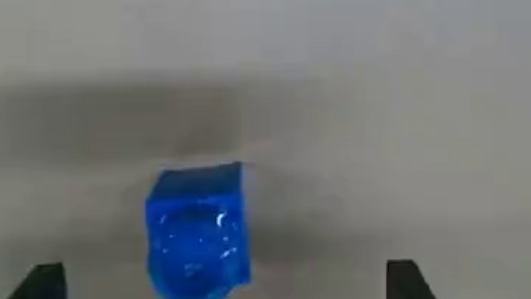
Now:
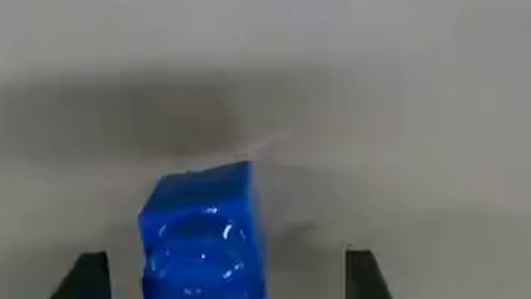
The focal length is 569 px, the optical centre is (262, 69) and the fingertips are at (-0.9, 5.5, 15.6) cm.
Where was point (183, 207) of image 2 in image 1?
[184, 197]
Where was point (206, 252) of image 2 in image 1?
[204, 236]
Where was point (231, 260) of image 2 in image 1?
[226, 244]
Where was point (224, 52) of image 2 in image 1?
[226, 64]
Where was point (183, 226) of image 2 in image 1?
[184, 214]
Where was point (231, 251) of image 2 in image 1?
[226, 237]
